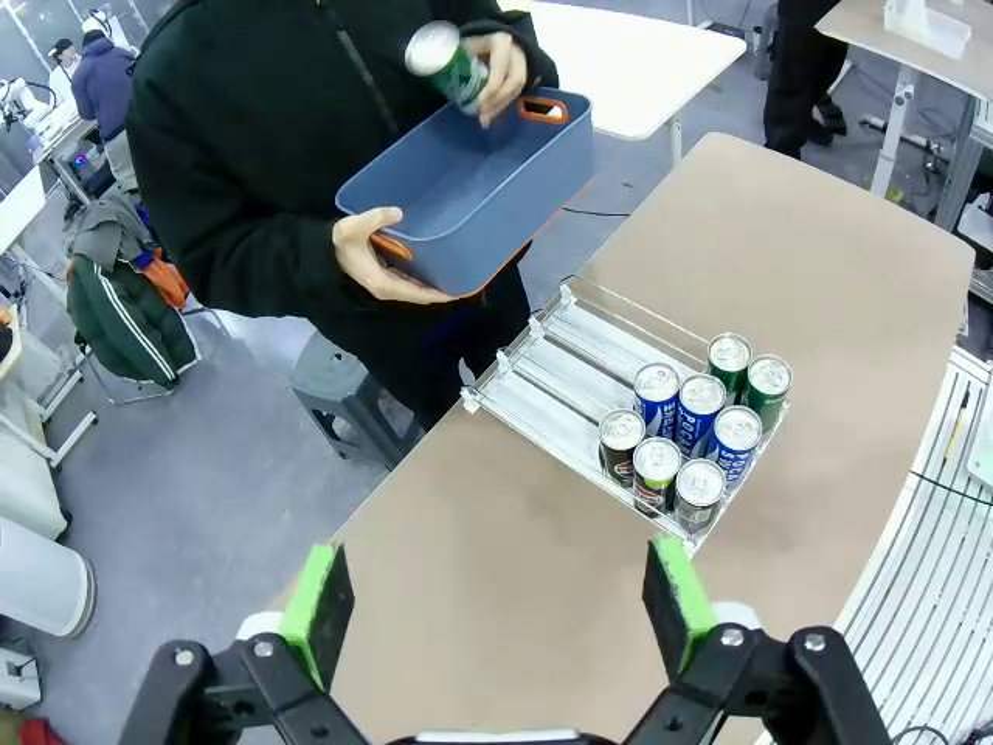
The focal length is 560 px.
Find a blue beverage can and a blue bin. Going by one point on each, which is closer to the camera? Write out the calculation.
Blue beverage can: at (657, 381), depth ≈ 60.0 cm
Blue bin: at (505, 185), depth ≈ 52.4 cm
Comparison: 52.4 < 60.0
Closer: blue bin
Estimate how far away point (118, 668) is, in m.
1.537
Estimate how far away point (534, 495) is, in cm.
71.0
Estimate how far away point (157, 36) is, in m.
0.491
